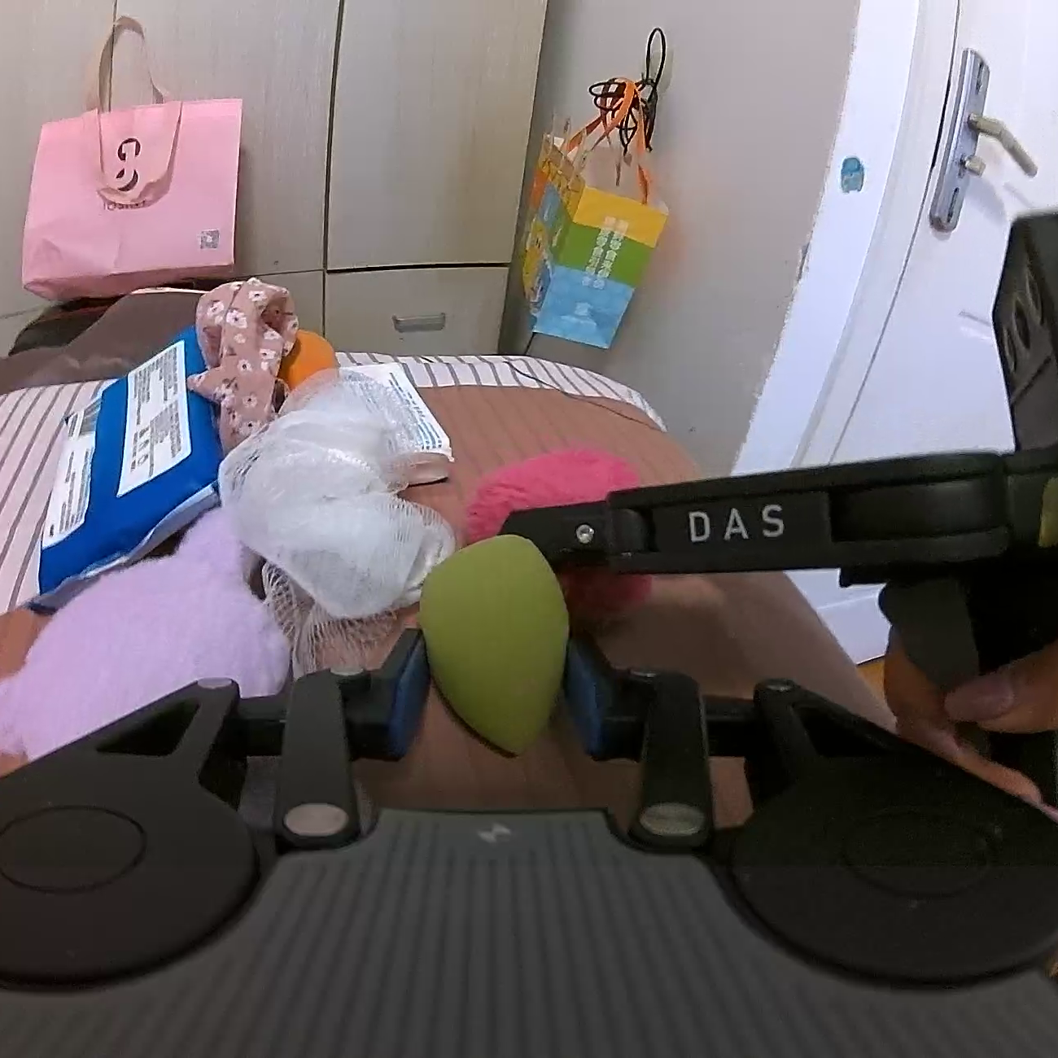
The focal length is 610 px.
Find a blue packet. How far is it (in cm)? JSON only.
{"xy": [142, 449], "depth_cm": 18.7}
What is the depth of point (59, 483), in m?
0.187
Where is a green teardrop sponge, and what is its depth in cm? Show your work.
Position in the image: (494, 618)
Opposite edges: (474, 543), (525, 748)
Size in pixels = √((525 − 474)² + (748 − 543)²) = 211 px
Real size ≈ 5.3 cm
Distance = focal length × real size / size in pixels = 610 × 5.3 / 211 = 15.3 cm
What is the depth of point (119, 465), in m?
0.185
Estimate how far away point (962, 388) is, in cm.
62.3
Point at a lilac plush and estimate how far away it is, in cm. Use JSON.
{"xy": [155, 626], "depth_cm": 12.6}
